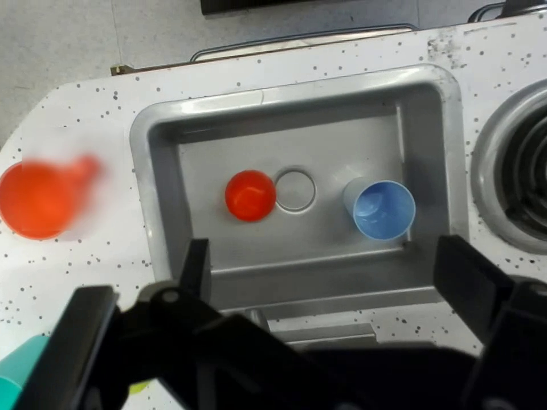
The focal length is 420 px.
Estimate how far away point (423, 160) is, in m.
0.332
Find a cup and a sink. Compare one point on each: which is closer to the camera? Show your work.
Cup: at (384, 211), depth ≈ 31.9 cm
Sink: at (290, 241), depth ≈ 38.8 cm
Compare the depths: 31.9 < 38.8
Closer to the camera: cup
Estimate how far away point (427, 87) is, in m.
0.301
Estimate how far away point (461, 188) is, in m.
0.304
